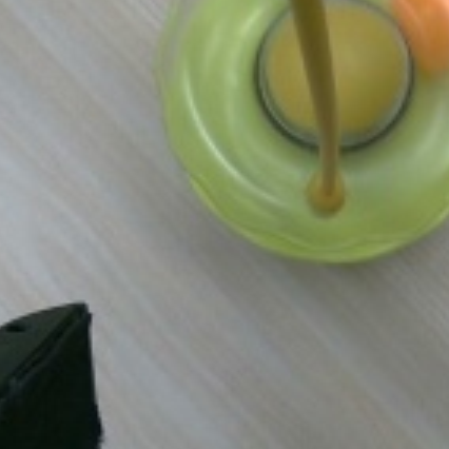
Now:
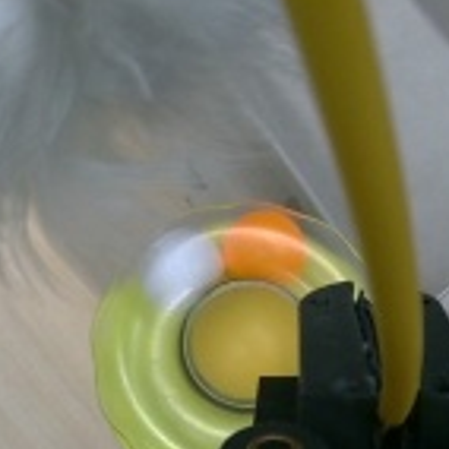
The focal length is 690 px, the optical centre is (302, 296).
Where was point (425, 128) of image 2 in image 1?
out of view
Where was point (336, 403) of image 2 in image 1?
on the gripper
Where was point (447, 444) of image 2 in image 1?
on the gripper
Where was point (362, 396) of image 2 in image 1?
on the gripper
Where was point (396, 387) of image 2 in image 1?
on the gripper
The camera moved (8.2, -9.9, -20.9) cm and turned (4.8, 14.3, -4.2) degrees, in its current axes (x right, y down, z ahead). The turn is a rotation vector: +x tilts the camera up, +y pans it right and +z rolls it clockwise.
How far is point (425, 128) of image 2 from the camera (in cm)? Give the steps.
Same point in image 1: out of view, so can't triangulate
Depth by eye ≈ 47.9 cm
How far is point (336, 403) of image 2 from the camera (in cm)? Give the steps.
Same point in image 1: it moves with the camera, so can't triangulate
Depth by eye ≈ 8.3 cm
